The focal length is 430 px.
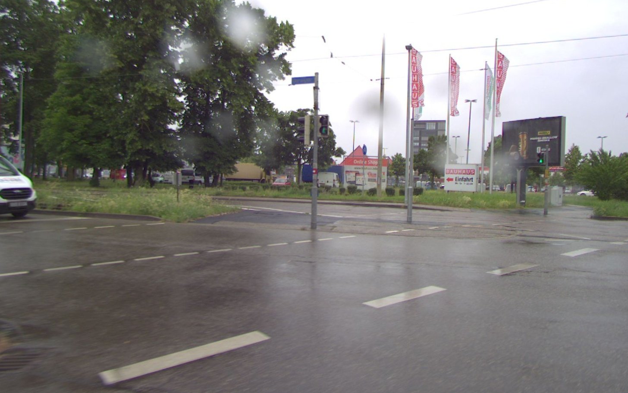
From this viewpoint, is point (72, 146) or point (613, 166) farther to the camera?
point (613, 166)

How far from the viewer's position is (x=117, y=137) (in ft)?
113

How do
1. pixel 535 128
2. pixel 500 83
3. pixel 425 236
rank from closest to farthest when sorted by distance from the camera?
1. pixel 425 236
2. pixel 535 128
3. pixel 500 83

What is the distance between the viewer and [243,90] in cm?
3847

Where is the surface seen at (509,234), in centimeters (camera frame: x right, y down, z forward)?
(525, 97, 1168)

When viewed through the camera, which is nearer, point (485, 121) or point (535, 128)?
point (535, 128)

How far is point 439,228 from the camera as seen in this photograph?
1272 centimetres

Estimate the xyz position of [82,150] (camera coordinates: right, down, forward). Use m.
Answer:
(-18.44, -3.56, 33.55)

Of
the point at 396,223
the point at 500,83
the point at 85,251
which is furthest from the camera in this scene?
the point at 500,83

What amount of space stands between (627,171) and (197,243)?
42.7 meters

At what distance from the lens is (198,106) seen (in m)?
41.2

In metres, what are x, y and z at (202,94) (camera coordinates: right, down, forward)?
(-10.57, -9.23, 39.80)

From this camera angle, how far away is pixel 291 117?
43542 mm

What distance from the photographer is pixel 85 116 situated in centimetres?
3471

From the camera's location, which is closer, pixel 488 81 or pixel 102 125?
pixel 102 125

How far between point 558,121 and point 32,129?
46.4 m

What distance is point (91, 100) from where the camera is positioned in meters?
36.7

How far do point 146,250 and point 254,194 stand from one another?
63.5 ft

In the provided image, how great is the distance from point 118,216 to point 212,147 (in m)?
26.8

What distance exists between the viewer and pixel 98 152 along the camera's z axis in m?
34.3

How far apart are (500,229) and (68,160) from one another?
33.8m

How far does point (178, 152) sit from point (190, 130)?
3076 mm

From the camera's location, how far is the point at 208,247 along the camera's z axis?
28.8 ft
